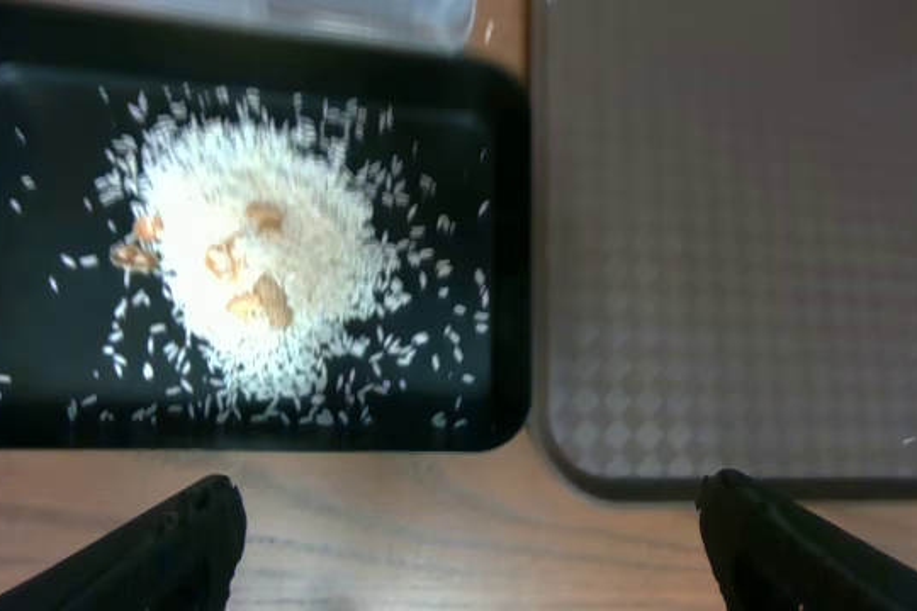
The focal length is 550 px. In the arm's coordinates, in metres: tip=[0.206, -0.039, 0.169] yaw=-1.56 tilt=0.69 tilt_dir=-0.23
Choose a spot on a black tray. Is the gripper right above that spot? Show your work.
Black tray: at (19, 60)
Spot straight below the gripper: (395, 451)
Offset right in the image ~ -0.184 m
Offset up in the image ~ 0.178 m
Image right, in the arm's axes = (cos(yaw), sin(yaw)) = (cos(-1.56), sin(-1.56)) = (0.011, -1.000)
Image up, in the arm's axes = (-sin(yaw), cos(yaw)) = (1.000, 0.011)
Move = offset right * image right + offset up * image up = -0.184 * (0.011, -1.000) + 0.178 * (1.000, 0.011) = (0.176, 0.186) m
Goal = tip + move = (0.206, -0.039) + (0.176, 0.186) = (0.382, 0.147) m
Length of the move = sqrt(0.176**2 + 0.186**2) = 0.256 m
Lined up (within 0.02 m)? 0.256 >= 0.02, so no
